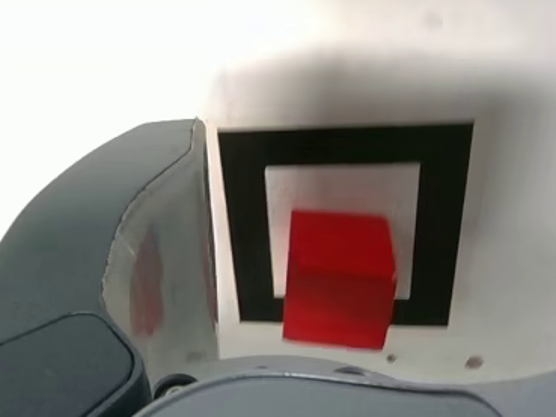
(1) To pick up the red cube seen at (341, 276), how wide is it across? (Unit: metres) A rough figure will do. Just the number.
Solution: 0.04
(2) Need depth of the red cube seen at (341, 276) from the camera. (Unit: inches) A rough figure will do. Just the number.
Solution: 9
